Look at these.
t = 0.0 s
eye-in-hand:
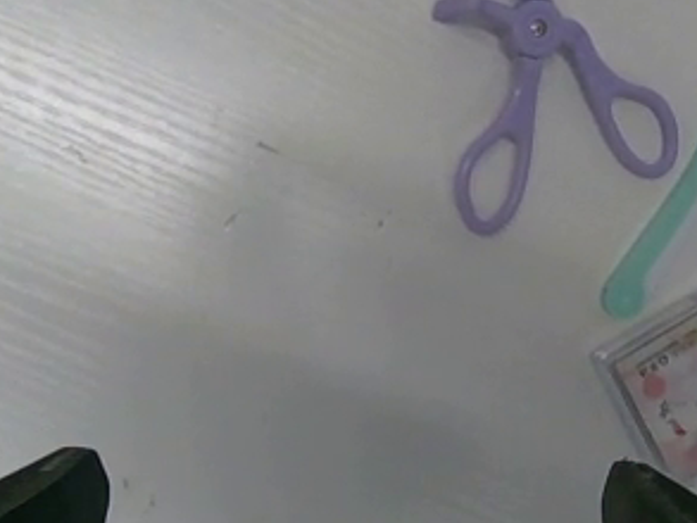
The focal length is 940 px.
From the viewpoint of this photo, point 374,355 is 32.9 cm away.
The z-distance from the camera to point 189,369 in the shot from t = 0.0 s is 32.2 cm.
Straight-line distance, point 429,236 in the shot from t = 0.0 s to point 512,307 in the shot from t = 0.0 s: 4.0 cm.
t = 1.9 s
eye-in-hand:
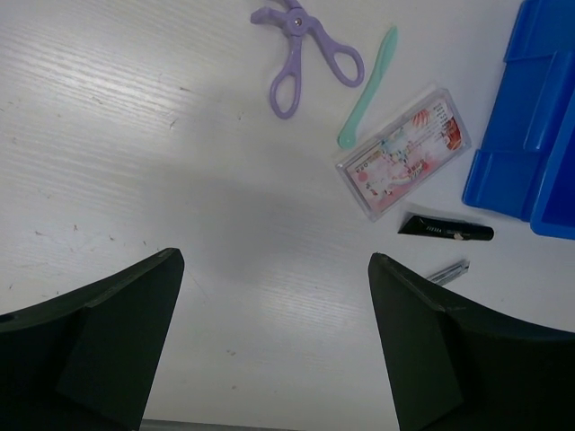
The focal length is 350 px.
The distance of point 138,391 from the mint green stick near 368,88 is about 27.4 cm.
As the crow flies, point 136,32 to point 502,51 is 31.1 cm.
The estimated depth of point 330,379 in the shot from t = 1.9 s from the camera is 37.0 cm.
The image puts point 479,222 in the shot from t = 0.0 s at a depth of 33.0 cm.
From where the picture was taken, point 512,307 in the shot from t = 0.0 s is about 33.4 cm away.
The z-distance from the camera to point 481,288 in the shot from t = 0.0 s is 33.2 cm.
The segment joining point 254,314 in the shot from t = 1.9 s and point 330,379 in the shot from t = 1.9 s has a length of 11.8 cm.
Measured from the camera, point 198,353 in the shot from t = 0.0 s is 32.3 cm away.
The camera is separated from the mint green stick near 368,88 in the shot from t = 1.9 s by 29.6 cm.
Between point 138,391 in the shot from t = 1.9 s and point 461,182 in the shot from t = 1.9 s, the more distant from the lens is point 461,182 in the shot from t = 1.9 s.
